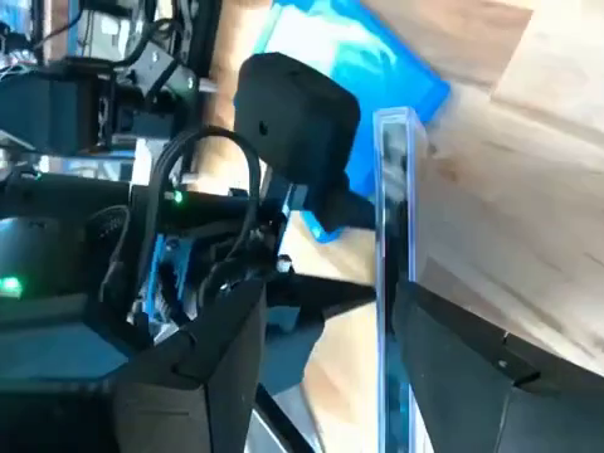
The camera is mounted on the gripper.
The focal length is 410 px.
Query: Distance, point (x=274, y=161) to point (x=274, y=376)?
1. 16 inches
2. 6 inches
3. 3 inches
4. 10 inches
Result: 3
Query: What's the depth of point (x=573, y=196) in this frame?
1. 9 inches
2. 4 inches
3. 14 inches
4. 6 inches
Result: 4
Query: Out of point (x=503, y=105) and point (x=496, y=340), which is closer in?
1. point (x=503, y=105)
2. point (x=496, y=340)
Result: 2
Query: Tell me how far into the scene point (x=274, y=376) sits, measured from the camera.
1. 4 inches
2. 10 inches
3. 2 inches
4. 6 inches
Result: 4
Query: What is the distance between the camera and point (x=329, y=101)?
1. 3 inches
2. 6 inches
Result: 2
